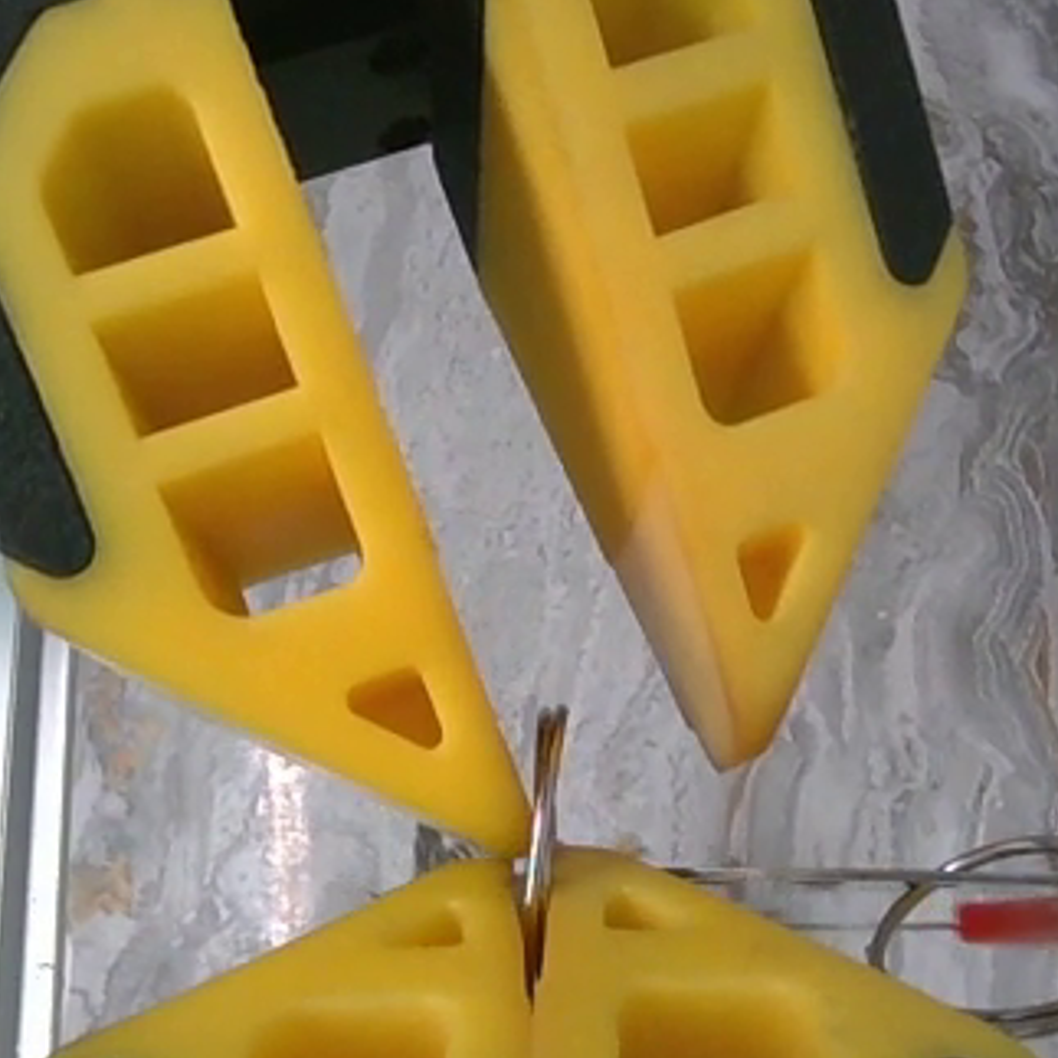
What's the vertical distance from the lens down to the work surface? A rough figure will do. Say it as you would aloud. thirty-two centimetres
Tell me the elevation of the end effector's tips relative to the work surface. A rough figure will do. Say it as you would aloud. twenty-three centimetres
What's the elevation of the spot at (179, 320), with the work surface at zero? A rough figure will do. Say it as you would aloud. twenty-six centimetres
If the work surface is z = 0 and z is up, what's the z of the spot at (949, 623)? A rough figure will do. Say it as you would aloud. zero centimetres
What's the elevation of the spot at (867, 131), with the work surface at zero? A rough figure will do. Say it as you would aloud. twenty-five centimetres
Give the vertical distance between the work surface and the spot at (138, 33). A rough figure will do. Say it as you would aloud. twenty-seven centimetres
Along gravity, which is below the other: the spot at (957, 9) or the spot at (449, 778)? the spot at (957, 9)
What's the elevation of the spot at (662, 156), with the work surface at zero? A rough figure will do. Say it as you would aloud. twenty-five centimetres
